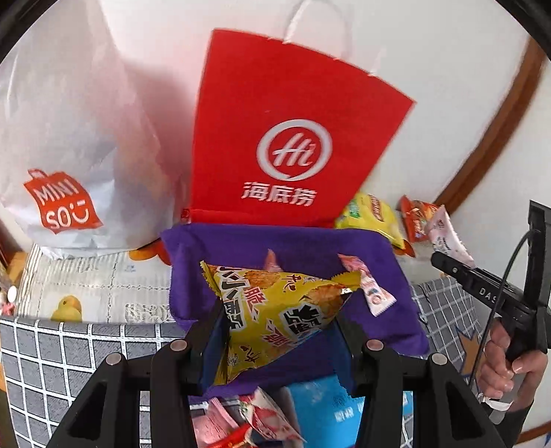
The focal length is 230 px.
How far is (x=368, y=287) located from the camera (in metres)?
0.304

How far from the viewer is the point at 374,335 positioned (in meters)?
0.281

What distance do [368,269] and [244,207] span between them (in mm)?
231

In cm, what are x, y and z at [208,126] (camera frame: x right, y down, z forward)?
(-6.6, -9.7, 20.5)

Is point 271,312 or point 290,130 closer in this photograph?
point 271,312

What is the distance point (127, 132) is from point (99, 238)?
13.5 centimetres

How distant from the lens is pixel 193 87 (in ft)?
0.825

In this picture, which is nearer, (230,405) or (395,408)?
(395,408)

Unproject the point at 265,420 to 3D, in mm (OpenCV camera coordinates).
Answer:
(-9, 173, 147)

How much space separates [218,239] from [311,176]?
0.145 m

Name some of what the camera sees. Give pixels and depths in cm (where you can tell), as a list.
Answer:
- grey checked blanket [57, 357]
- yellow snack packet [276, 312]: 8.3 cm
- red Haidilao paper bag [280, 134]: 23.0 cm
- purple cloth bag [317, 246]: 35.6 cm
- white Miniso bag [65, 164]

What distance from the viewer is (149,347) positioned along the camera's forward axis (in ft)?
0.631

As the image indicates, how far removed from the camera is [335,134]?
238mm

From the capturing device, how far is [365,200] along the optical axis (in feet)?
1.429

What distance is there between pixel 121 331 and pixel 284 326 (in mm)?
216

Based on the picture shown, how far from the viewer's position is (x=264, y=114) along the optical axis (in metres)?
0.208

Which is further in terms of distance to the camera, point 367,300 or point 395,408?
point 367,300

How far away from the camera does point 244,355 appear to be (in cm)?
9.1
